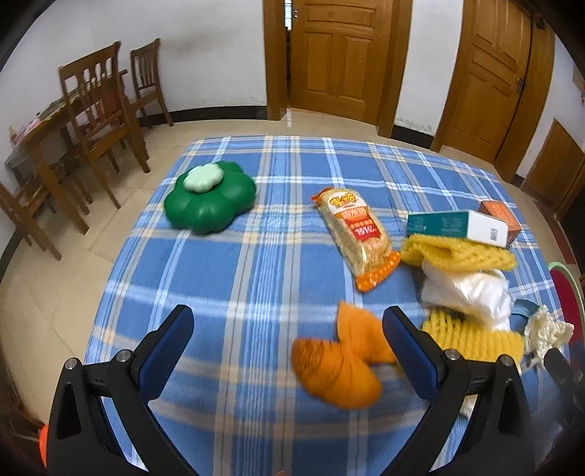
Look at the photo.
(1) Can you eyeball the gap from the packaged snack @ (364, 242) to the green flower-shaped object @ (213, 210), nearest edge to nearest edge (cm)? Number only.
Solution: 5.5
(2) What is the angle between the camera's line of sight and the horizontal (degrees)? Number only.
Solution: 52
